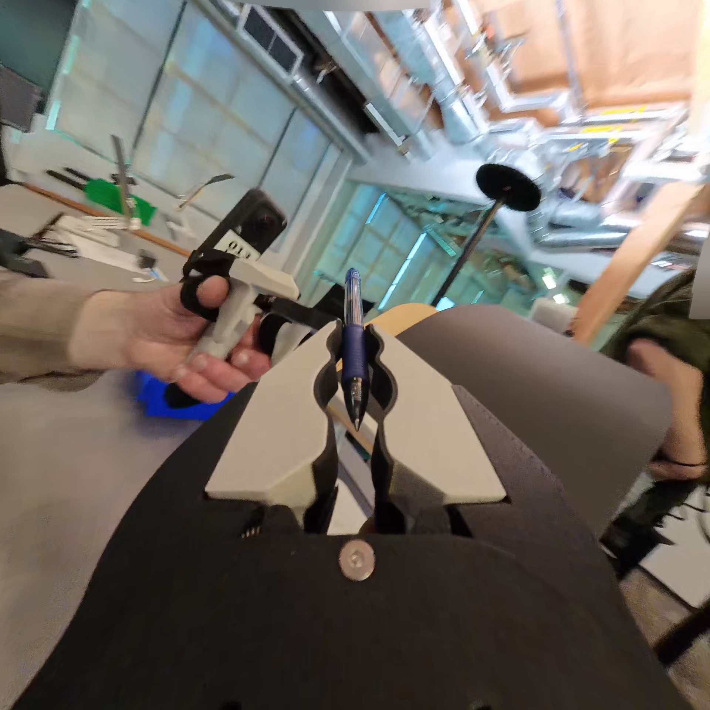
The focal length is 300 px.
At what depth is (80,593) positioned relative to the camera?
0.721 feet

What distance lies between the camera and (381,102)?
3.18 meters

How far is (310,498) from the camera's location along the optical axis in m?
0.07

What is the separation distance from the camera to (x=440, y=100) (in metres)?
2.81

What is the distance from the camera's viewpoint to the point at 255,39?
3.25 metres

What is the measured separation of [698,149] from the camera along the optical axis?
1903 mm

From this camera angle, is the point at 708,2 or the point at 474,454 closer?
the point at 474,454

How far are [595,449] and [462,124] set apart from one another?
3.59 m

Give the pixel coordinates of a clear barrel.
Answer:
(355, 302)

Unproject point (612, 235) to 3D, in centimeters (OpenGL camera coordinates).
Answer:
(249.5, 115.9, -288.6)

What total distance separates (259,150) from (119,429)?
210.02 inches

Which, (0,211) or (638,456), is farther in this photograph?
(0,211)

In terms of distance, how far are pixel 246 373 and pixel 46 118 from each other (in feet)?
16.87

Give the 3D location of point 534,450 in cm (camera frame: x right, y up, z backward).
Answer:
(17.8, -9.5, -29.6)

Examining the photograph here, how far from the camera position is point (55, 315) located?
0.24m

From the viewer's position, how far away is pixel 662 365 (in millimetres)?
651

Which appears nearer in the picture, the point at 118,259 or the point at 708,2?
the point at 118,259

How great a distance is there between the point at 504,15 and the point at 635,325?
327.6 centimetres
